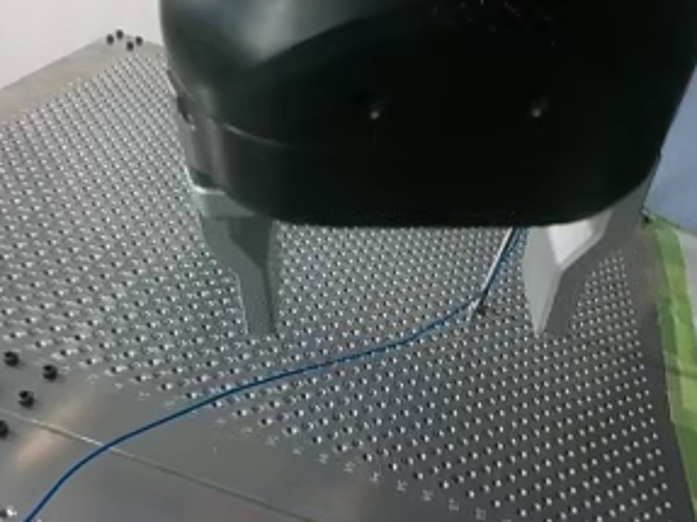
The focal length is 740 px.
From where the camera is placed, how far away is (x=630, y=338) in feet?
2.541

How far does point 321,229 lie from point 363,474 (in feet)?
1.073

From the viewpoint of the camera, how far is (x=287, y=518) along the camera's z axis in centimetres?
48.1

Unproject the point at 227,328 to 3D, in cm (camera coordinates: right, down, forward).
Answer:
(-10.3, 5.8, 62.2)

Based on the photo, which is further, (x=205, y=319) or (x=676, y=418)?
(x=676, y=418)

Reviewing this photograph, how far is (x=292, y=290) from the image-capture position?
2.271 feet

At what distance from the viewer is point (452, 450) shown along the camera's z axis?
57.3 cm

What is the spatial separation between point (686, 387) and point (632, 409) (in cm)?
9.0

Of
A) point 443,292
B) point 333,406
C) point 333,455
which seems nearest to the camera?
point 333,455

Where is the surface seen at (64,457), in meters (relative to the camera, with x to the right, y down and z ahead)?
(-0.185, 0.128, 0.476)

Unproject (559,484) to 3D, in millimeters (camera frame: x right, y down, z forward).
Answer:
(165, 175, 572)

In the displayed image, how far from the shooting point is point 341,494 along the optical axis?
509 millimetres

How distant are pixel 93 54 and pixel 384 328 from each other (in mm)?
617

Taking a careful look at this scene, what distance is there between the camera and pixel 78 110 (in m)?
0.877

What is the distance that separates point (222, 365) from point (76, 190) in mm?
274

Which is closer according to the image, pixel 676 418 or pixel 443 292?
pixel 676 418

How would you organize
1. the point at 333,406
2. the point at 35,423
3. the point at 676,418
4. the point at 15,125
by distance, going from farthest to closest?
the point at 15,125, the point at 676,418, the point at 333,406, the point at 35,423

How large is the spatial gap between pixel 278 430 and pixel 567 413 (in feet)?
0.870

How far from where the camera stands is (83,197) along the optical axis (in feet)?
2.391

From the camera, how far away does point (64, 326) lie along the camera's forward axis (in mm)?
575

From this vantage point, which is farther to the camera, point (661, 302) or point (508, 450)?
point (661, 302)

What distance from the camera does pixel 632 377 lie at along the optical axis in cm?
71.7

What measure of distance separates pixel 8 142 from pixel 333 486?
0.519m
